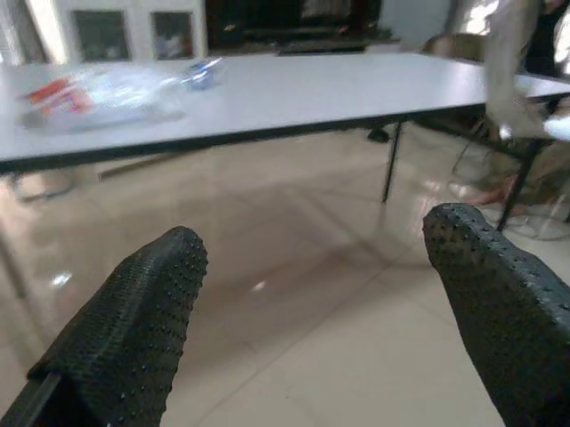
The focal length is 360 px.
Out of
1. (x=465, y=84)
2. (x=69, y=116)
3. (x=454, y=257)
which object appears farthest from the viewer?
(x=465, y=84)

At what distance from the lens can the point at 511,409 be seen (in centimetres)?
6.6

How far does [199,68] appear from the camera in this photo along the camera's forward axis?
774 mm

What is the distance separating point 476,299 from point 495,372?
14mm

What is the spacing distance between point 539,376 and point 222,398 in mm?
989

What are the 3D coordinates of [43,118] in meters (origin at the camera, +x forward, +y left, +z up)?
(0.526, 0.361, 0.140)

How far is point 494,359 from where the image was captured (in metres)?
0.07

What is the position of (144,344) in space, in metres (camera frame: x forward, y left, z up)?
(0.065, 0.026, -0.024)

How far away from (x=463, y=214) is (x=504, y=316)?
0.093 feet

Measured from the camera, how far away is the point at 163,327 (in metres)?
0.07

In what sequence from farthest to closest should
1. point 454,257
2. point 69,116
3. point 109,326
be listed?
point 69,116 → point 454,257 → point 109,326

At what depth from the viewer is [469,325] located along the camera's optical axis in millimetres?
79

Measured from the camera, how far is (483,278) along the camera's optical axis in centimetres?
7.5

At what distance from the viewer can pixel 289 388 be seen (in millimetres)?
942

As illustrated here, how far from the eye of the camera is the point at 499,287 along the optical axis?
70 millimetres

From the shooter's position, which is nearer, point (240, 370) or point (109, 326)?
point (109, 326)

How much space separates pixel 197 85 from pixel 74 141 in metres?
0.33

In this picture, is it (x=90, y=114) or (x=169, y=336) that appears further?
(x=90, y=114)

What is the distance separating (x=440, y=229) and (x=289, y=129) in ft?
1.81

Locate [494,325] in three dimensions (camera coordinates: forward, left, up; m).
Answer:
(0.070, -0.041, -0.022)

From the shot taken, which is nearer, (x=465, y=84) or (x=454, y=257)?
(x=454, y=257)

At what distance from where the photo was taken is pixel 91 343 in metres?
0.06
